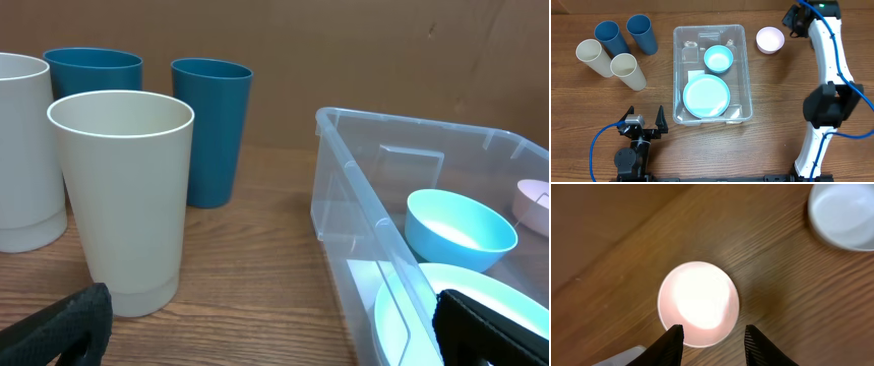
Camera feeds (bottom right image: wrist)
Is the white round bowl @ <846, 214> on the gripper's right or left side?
Right.
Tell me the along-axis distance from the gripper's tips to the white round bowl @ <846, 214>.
The white round bowl @ <846, 214>: 0.180 m.
